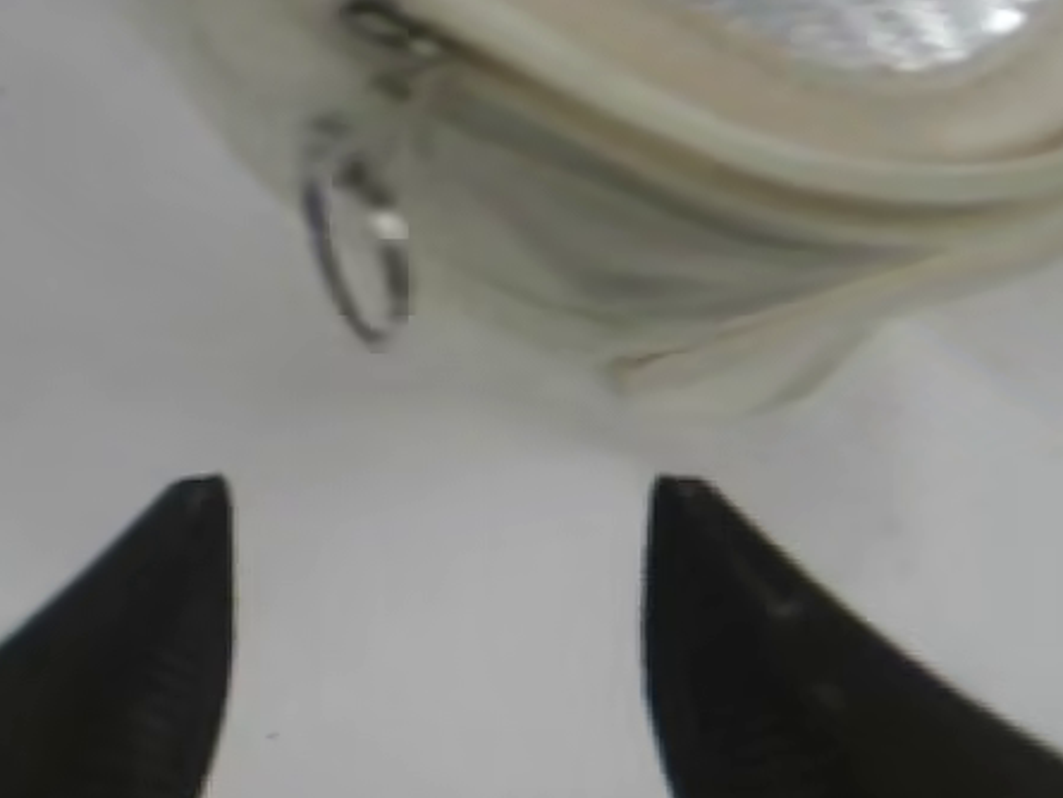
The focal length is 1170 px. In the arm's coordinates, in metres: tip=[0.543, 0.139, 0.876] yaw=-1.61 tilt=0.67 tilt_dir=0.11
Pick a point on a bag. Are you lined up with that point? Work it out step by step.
Bag: at (698, 39)
Where the gripper would land if it went straight down: (487, 588)
Error right in the image ≈ 0.026 m
Error up in the image ≈ 0.048 m
Image right, in the arm's axes = (cos(yaw), sin(yaw)) = (cos(-1.61), sin(-1.61)) = (-0.039, -0.999)
Image up, in the arm's axes = (-sin(yaw), cos(yaw)) = (0.999, -0.039)
Move = error right × image right + error up × image up = 0.026 × (-0.039, -0.999) + 0.048 × (0.999, -0.039) = (0.047, -0.028) m
Target = tip + move = (0.543, 0.139) + (0.047, -0.028) = (0.590, 0.111) m
Length of the move = √(0.047² + (-0.028)²) = 0.055 m
Lined up (within 0.02 m)? 0.055 ≥ 0.02, so no
